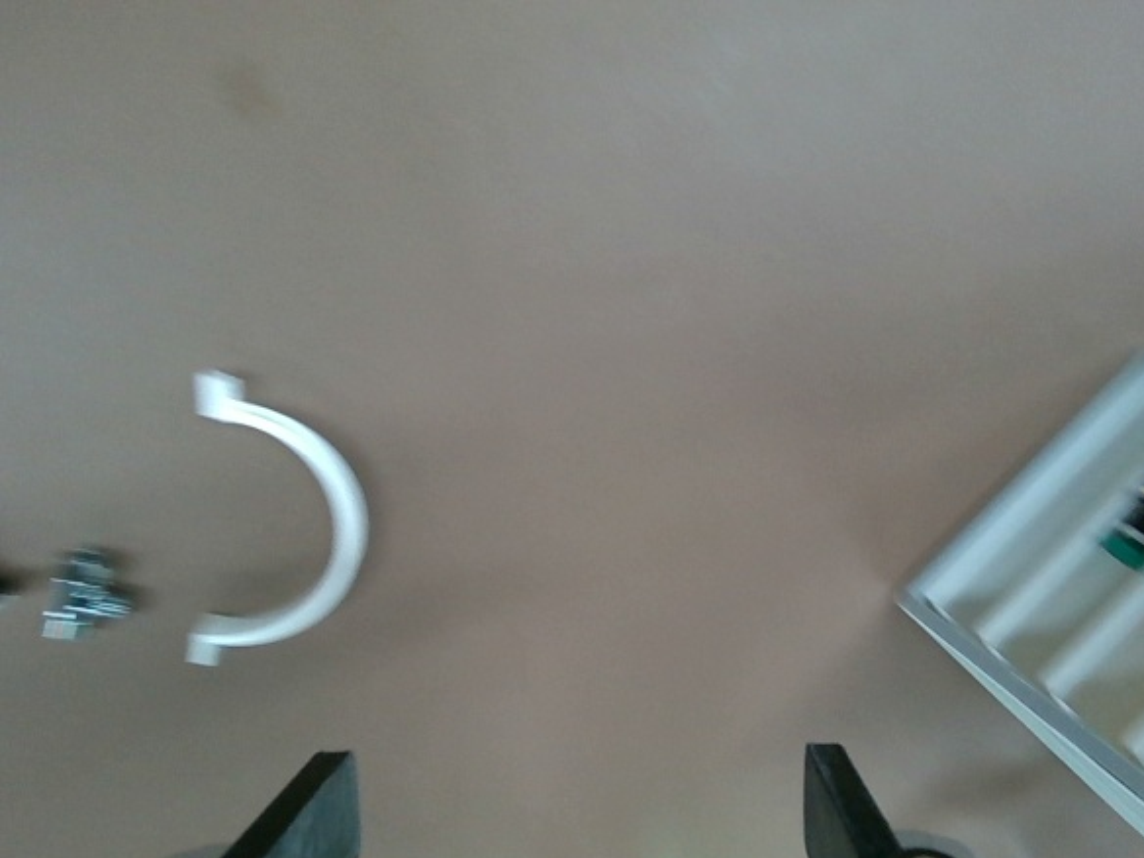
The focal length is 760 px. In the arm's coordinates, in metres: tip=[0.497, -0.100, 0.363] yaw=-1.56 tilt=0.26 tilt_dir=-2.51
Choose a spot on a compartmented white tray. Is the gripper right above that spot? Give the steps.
Compartmented white tray: pixel (1125, 719)
Going straight down, the gripper lands at: (532, 415)
Gap right in the image ≈ 0.319 m
Gap up in the image ≈ -0.155 m
Image right, in the arm's axes = (cos(yaw), sin(yaw)) = (cos(-1.56), sin(-1.56)) = (0.011, -1.000)
Image up, in the arm's axes = (-sin(yaw), cos(yaw)) = (1.000, 0.011)
Move = gap right × image right + gap up × image up = 0.319 × (0.011, -1.000) + (-0.155) × (1.000, 0.011) = (-0.151, -0.321) m
Goal = tip + move = (0.497, -0.100) + (-0.151, -0.321) = (0.346, -0.421) m
Distance to move = √((-0.151)² + (-0.321)²) = 0.355 m
Lined up (within 0.02 m)? 0.355 ≥ 0.02, so no
